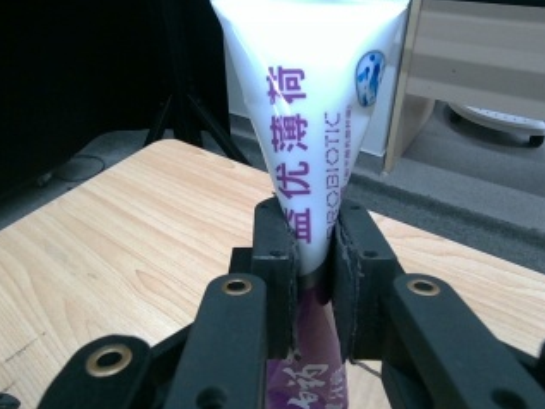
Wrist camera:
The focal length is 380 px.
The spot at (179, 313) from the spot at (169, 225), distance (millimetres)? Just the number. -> 107
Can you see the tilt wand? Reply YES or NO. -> NO
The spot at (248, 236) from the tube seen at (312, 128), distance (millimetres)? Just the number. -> 283
